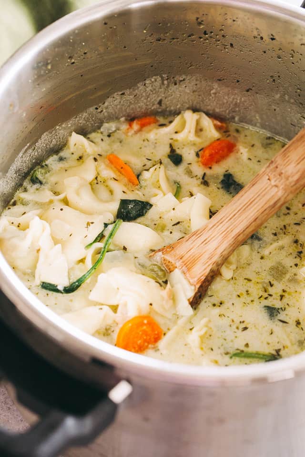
**Not the pixel distance, the real one: how far is the sliced carrot at column 138, row 334 from the tortellini at column 128, row 292? Roughly is fine.**
27 mm

**How long is the tortellini at column 128, row 292 please?
[A] 88 mm
[B] 11 mm
[C] 44 mm
[D] 22 mm**
[C] 44 mm

**how wide would u say the sliced carrot at column 138, row 334 is
[A] 51 mm
[B] 26 mm
[C] 7 mm
[D] 13 mm**
[B] 26 mm

**Planning a pinch grasp: is the tortellini at column 128, row 292 narrower than the 70 mm finger gap?
[A] Yes
[B] No**
[A] Yes

